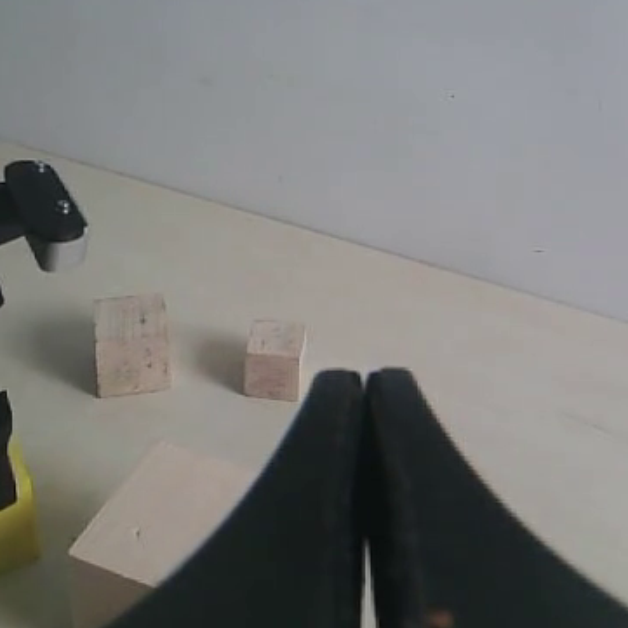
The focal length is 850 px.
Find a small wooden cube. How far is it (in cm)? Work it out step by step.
Pixel: (277, 345)
Edges: (269, 397), (279, 323)
Apparent span = √((279 - 269)² + (397 - 323)²) = 75 px
Real span ≈ 5.3 cm
Distance from the camera = focal length × real span / apparent span = 850 × 5.3 / 75 = 60.1 cm
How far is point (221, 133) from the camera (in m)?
0.836
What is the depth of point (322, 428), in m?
0.097
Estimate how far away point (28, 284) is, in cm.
72.2
